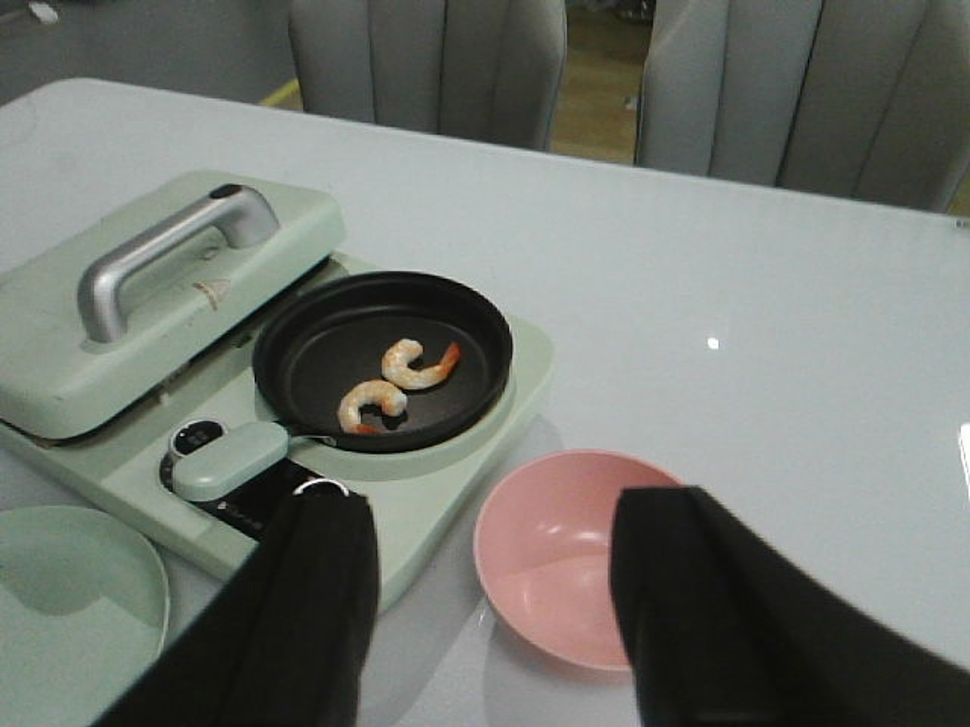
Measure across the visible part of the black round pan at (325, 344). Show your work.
Actual size ~ 15.9 cm
Opposite edges: (253, 361), (510, 361)
Size in pixels = 510 - 253 = 257 px
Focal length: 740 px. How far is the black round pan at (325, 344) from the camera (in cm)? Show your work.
Distance = focal length * actual size / size in pixels = 740 * 15.9 / 257 = 45.8 cm
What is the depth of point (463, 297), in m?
0.518
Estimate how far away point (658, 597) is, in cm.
9.1
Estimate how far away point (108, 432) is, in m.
0.439
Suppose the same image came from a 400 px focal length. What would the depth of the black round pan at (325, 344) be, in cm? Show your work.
Distance = focal length * actual size / size in pixels = 400 * 15.9 / 257 = 24.7 cm
